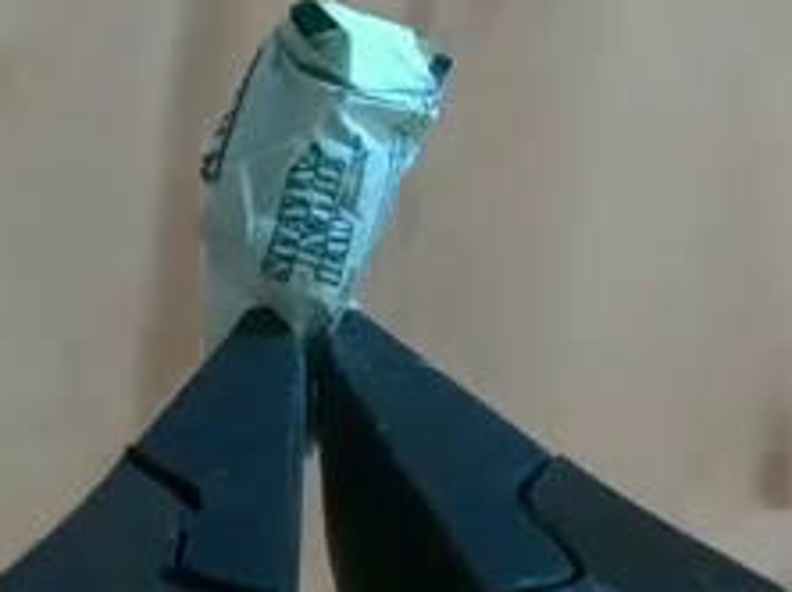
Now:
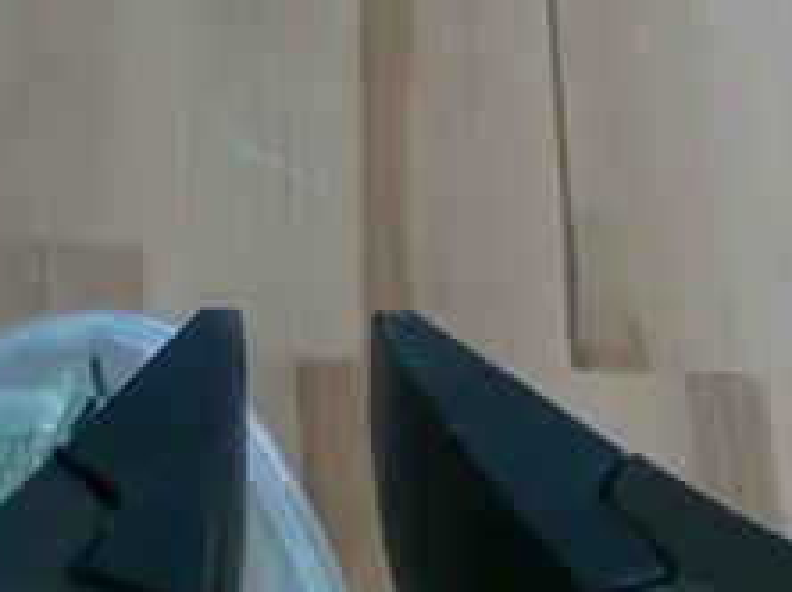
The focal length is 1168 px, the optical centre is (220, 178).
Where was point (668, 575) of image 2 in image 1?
on the gripper
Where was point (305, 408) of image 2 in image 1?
out of view
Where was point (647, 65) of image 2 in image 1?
[494, 354]
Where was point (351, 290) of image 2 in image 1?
out of view
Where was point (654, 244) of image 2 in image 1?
hidden
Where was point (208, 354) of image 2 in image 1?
on the gripper
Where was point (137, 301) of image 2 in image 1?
out of view
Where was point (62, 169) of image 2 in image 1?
out of view
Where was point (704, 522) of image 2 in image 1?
on the gripper
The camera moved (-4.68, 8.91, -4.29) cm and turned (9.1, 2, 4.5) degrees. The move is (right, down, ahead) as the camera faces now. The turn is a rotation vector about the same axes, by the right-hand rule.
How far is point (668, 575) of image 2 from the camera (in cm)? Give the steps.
In image 1: it moves with the camera, so can't triangulate
Depth ≈ 6.2 cm
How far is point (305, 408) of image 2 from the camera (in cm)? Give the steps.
In image 1: out of view, so can't triangulate
Depth ≈ 22.4 cm
